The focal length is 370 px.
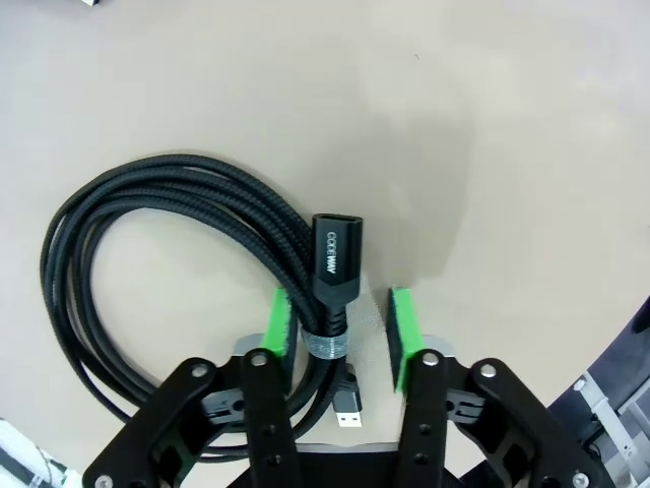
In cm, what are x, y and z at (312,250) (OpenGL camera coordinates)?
(-0.5, 0.1, -13.4)

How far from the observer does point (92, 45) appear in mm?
112

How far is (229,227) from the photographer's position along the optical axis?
13.1 cm

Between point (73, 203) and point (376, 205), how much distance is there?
0.414 feet

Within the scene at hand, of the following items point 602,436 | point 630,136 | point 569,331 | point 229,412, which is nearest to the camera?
point 229,412

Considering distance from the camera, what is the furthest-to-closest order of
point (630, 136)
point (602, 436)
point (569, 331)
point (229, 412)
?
point (602, 436) > point (569, 331) > point (630, 136) > point (229, 412)

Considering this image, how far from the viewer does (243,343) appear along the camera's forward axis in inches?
6.48

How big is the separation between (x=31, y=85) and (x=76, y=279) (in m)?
0.096

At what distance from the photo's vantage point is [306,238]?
13.8 cm

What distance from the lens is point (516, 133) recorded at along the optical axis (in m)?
0.126

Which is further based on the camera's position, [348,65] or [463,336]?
[463,336]

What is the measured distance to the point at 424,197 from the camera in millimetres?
137

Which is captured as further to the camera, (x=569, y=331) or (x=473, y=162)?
(x=569, y=331)

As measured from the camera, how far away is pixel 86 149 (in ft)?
0.426

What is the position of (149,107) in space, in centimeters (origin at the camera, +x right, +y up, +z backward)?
(-6.9, 5.6, -12.4)

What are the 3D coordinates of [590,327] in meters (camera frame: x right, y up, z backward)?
(0.145, -0.041, -0.161)

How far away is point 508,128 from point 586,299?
0.328ft

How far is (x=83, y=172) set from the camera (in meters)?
0.134

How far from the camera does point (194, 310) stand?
15.8 centimetres

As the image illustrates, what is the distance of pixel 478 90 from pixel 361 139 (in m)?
0.049

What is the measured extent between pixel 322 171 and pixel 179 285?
0.263 feet

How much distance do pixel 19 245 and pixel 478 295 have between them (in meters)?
0.234
